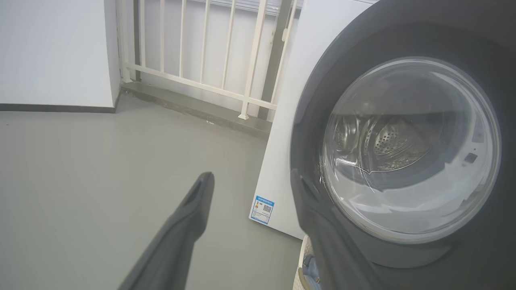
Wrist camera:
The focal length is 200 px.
Given the white railing @ (201, 60) and the blue label @ (261, 209), return the one closer to the camera. Reply in plain English. Between the white railing @ (201, 60) and the blue label @ (261, 209), the lens is nearest to the blue label.
Planning a pinch grasp: is the blue label @ (261, 209) narrower than the 130 mm finger gap? yes
